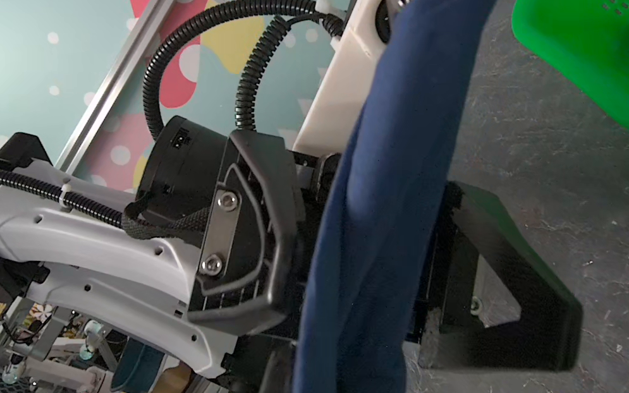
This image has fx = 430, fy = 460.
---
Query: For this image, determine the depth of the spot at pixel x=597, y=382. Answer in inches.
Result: 12in
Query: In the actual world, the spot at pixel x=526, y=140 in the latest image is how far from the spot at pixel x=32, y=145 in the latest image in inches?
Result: 18in
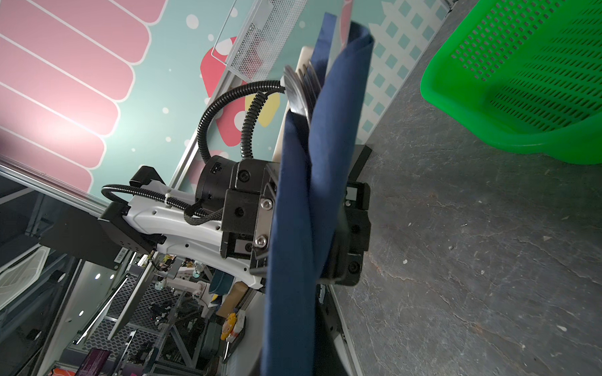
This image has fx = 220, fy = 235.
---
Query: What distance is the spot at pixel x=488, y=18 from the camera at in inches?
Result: 12in
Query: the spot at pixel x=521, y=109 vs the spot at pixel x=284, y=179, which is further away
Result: The spot at pixel x=521, y=109
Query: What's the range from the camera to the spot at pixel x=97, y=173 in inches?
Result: 25in
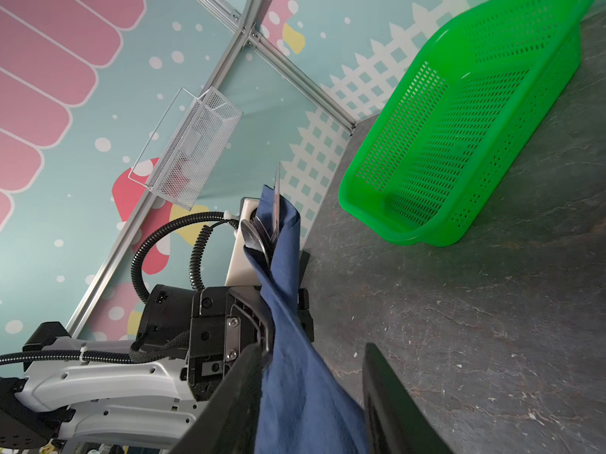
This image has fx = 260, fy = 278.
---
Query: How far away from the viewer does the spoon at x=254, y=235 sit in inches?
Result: 7in
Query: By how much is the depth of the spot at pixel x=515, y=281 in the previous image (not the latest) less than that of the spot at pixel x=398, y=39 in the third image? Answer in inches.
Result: 12in
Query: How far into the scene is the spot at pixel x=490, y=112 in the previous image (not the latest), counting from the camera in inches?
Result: 13in
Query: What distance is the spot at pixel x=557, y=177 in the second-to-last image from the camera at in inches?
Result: 10in
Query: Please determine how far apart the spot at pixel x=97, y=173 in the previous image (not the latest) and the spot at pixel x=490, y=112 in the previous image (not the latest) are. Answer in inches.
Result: 37in
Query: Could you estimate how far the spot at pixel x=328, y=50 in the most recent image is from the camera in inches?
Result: 26in
